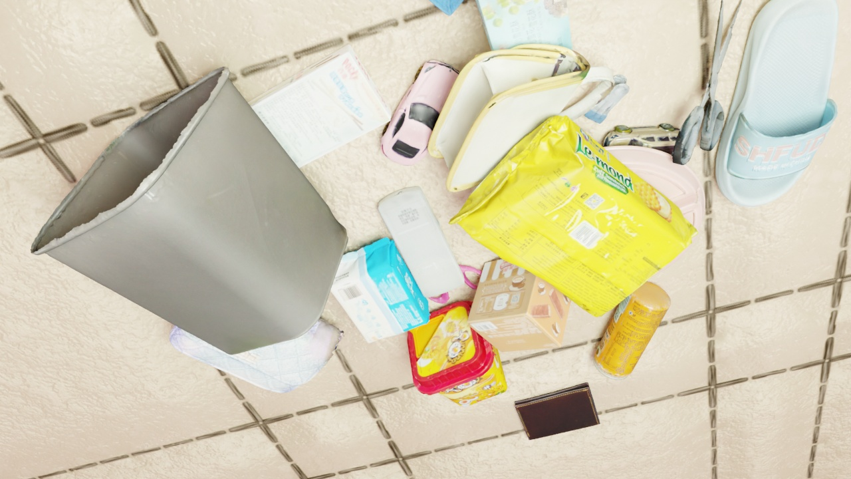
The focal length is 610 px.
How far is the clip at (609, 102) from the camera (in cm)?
66.2
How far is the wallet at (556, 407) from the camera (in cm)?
98.8
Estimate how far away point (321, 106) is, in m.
0.636
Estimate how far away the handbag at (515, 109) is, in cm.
62.1
